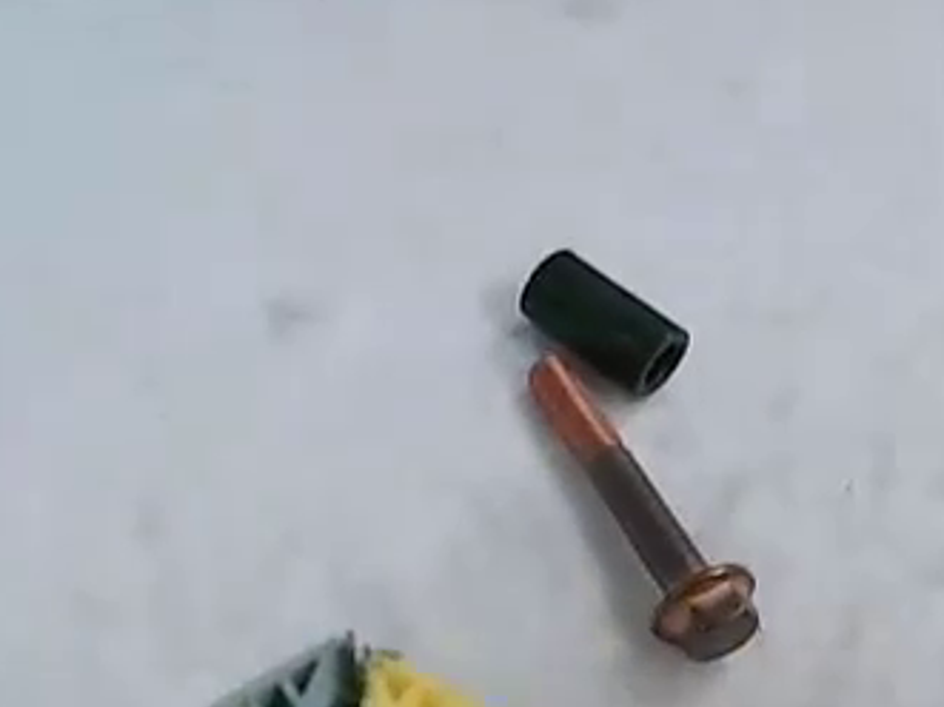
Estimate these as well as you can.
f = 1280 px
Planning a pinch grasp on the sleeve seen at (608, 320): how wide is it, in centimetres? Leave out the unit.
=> 1.9
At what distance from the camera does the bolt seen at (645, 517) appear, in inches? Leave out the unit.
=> 10.3
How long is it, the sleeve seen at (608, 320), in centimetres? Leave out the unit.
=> 3.9
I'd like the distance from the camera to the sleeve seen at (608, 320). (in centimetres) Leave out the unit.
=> 29.1
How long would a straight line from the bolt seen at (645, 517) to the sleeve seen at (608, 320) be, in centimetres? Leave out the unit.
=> 5.1
